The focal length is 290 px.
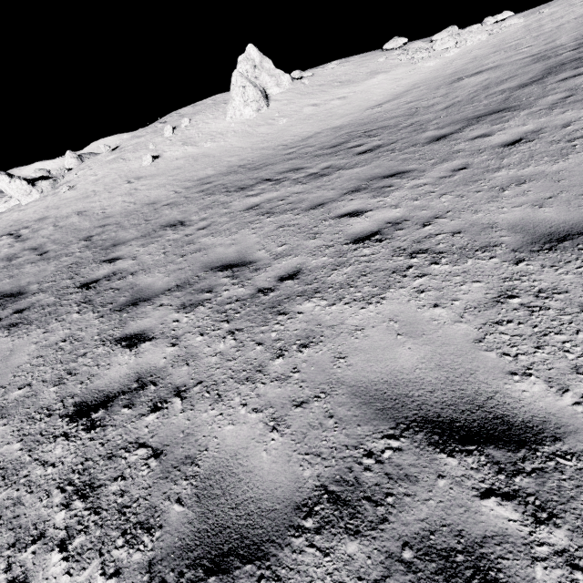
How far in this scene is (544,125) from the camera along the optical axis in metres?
5.99

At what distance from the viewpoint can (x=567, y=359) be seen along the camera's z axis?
81.5 inches

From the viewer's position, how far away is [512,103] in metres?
7.96

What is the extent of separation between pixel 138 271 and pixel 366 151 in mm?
7341

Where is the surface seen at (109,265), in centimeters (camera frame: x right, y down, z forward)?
(-430, -61, 689)

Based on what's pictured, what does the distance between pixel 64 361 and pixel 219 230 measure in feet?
13.2

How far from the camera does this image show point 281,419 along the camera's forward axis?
2.39 m

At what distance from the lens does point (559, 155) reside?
4.71m

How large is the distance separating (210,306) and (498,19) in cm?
2667

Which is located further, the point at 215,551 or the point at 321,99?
the point at 321,99

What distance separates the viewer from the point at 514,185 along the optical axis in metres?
4.36

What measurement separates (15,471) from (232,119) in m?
20.2

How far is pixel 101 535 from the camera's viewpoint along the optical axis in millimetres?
2039

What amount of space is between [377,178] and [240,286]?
422 cm

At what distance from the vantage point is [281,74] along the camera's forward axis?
2094cm

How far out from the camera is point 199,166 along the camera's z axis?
14.1 m

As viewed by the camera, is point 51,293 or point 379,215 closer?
point 379,215

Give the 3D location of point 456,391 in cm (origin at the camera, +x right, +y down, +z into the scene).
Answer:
(122, 73, 215)

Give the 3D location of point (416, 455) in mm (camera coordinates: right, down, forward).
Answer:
(818, 1068, 1903)

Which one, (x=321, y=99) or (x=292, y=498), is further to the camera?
(x=321, y=99)

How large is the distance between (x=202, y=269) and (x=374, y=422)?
4.16m

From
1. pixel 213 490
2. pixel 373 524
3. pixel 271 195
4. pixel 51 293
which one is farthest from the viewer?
pixel 271 195

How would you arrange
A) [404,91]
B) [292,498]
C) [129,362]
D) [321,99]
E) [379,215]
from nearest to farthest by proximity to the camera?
[292,498] → [129,362] → [379,215] → [404,91] → [321,99]
